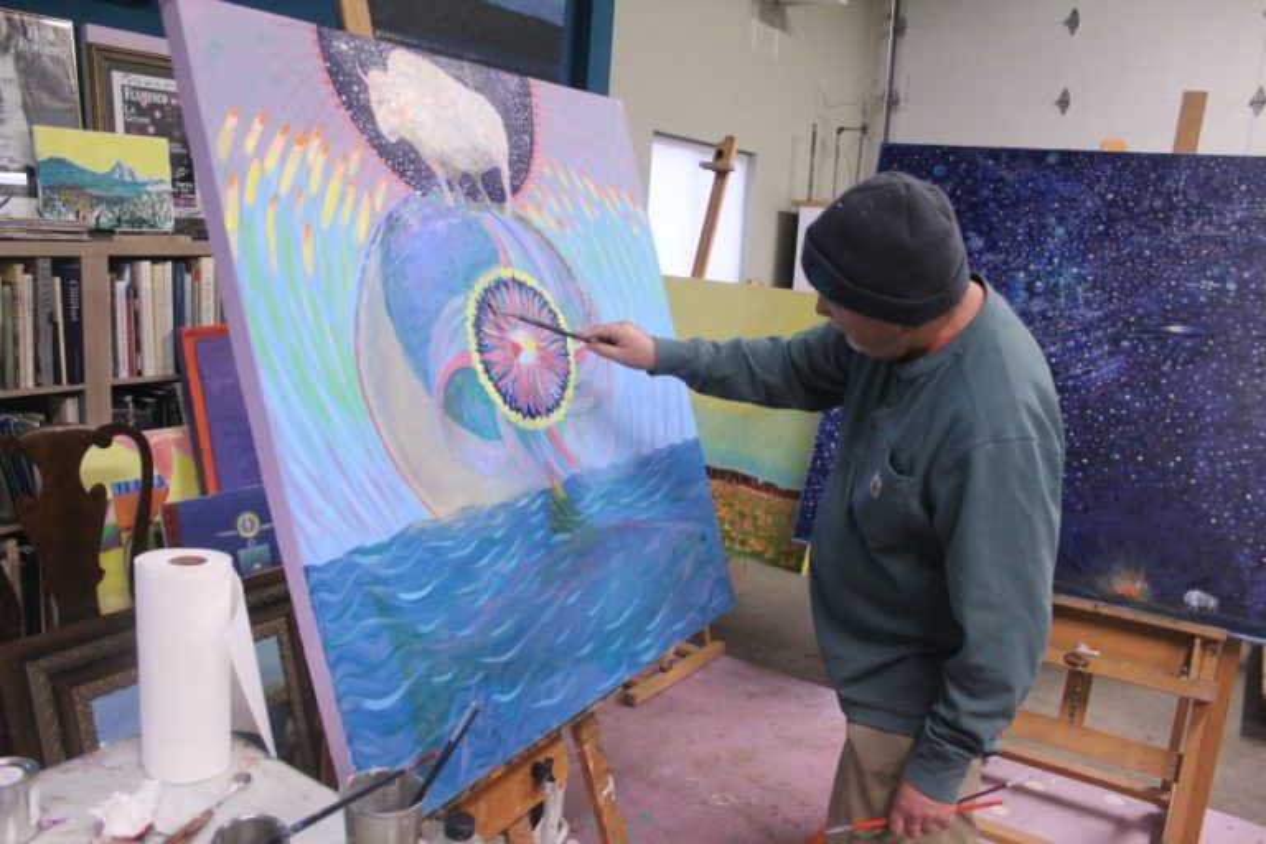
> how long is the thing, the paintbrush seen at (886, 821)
0.9 feet
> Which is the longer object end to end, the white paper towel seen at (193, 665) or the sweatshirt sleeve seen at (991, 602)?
The sweatshirt sleeve
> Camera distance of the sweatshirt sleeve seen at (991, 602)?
5.3 feet
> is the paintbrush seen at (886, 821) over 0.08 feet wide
No
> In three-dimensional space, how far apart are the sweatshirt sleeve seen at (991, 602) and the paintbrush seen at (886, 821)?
1.4 feet
